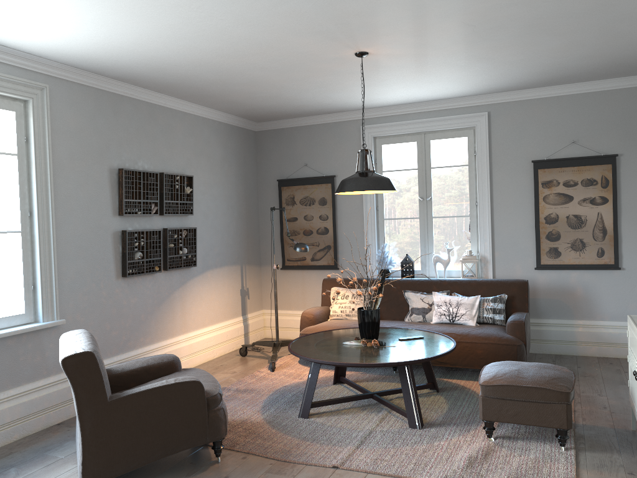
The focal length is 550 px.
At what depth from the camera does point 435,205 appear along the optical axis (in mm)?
6223

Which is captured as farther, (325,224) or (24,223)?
(325,224)

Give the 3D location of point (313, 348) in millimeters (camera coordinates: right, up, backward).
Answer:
(-40, -862, -4193)

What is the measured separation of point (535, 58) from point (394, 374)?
302 cm

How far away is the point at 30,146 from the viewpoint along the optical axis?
409 cm

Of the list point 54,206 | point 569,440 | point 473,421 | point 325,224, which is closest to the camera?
point 569,440

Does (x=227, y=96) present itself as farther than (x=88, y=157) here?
Yes

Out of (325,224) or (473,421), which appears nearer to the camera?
(473,421)

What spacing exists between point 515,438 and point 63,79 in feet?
13.8

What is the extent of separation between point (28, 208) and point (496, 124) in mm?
4537

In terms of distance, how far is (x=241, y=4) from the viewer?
3233 mm

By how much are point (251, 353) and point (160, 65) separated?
10.8 ft

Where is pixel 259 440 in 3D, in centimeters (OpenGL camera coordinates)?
(-39, -136, -367)

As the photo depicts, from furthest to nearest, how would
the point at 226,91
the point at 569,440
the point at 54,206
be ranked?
the point at 226,91 > the point at 54,206 > the point at 569,440

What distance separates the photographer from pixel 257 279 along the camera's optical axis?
7034 millimetres

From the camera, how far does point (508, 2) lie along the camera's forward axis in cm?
335

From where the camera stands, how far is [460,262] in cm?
613

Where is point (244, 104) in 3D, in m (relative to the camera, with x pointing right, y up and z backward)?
(-0.79, 1.40, -5.89)

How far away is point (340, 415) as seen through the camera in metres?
4.08

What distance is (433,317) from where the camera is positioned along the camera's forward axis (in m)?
5.32

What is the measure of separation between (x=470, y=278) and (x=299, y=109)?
8.72 feet

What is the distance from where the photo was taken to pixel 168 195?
5386mm

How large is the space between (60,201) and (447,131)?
4.03 metres
